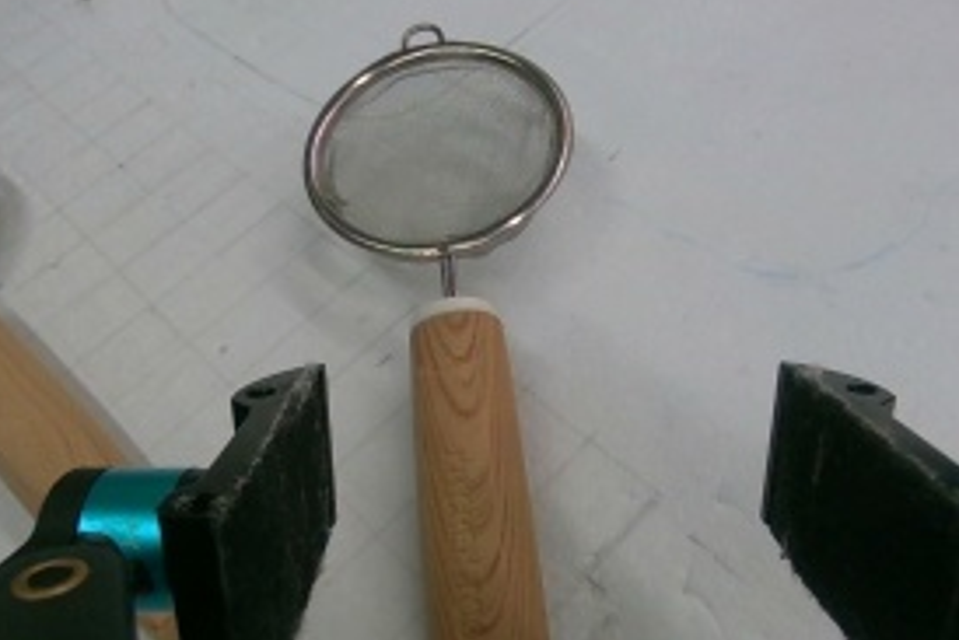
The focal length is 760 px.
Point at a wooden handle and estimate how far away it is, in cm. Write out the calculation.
Position in the image: (491, 627)
Edge pixels: (426, 562), (537, 551)
Apparent size = sqrt((537 - 426)^2 + (562 - 551)^2) = 112 px
Real size: about 2.1 cm
Distance from the camera = focal length * real size / apparent size = 760 * 2.1 / 112 = 14.2 cm
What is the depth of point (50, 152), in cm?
25.1
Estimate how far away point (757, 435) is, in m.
0.17
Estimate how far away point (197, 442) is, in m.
0.18
